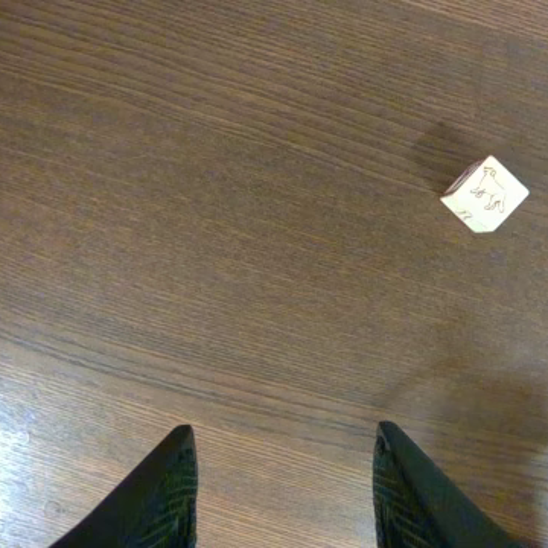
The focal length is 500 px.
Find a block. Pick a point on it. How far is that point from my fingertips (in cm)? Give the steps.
Where the fingertips would meet: at (284, 450), depth ~ 9.5 cm
Block: at (486, 195), depth ~ 26.9 cm
Forward = object depth - fingertip depth = 26.9 - 9.5 = 17.4 cm
Right of the fingertips ~ 10.9 cm
Down from the fingertips ~ -7.7 cm
Distance = sqrt(forward**2 + right**2 + down**2) = sqrt(17.4**2 + 10.9**2 + (-7.7)**2) = 21.9 cm
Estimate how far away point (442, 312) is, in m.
0.304
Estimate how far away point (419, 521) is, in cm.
6.4
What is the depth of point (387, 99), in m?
0.298
